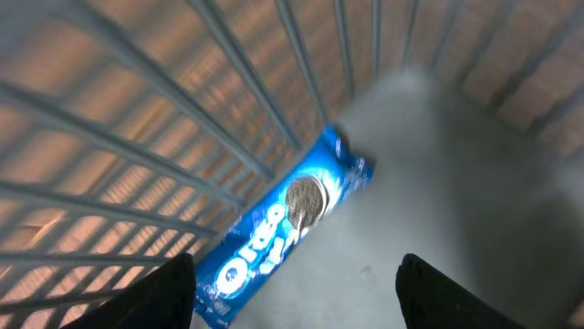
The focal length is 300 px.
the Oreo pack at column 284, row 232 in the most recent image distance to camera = 0.246 meters
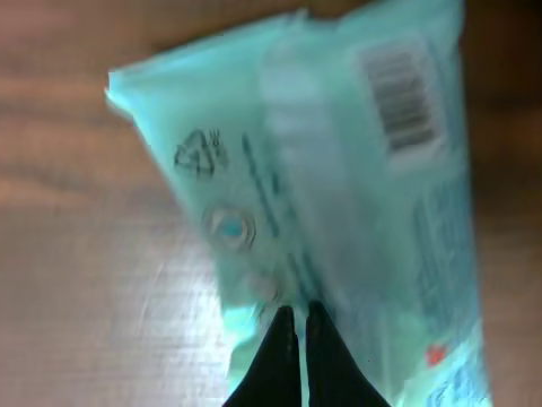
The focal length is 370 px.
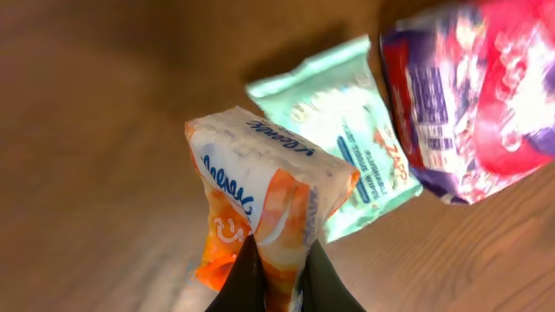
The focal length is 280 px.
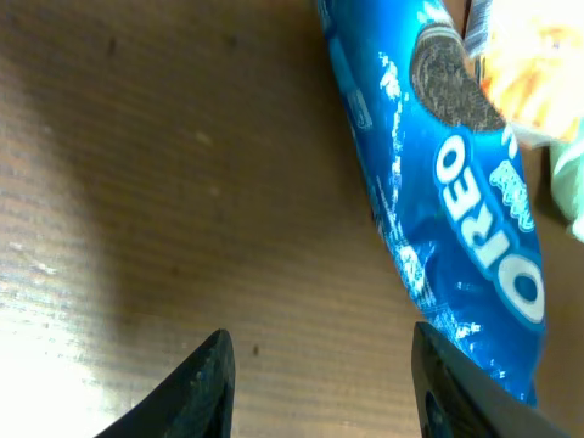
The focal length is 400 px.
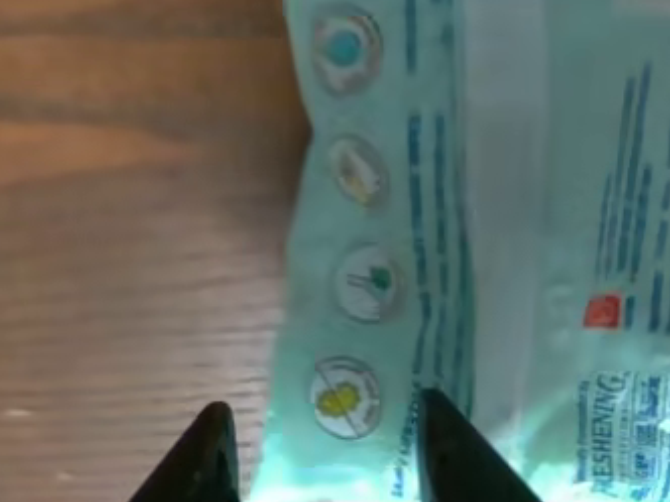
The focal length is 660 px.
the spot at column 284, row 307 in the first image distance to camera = 0.252 meters
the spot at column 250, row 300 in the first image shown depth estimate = 0.258 meters
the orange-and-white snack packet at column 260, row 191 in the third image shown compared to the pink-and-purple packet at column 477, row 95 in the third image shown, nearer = The orange-and-white snack packet
